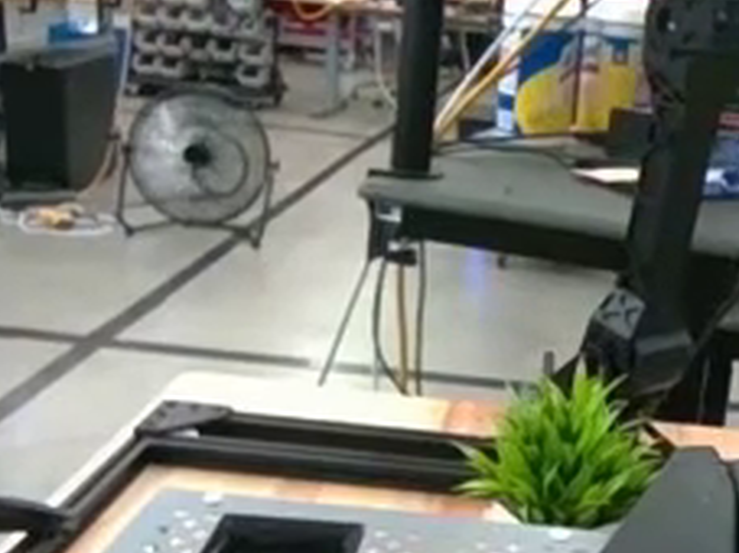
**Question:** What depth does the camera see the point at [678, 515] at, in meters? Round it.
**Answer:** The camera is 0.08m from the point at [678, 515].

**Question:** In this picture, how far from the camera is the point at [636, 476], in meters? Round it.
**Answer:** 0.58m from the camera.

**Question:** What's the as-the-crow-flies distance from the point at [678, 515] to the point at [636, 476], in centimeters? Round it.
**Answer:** Looks like 52cm.

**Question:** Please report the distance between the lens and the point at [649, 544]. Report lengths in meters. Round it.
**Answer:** I'd say 0.08m.

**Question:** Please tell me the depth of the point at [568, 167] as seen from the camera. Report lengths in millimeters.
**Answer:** Somewhere near 1172mm.

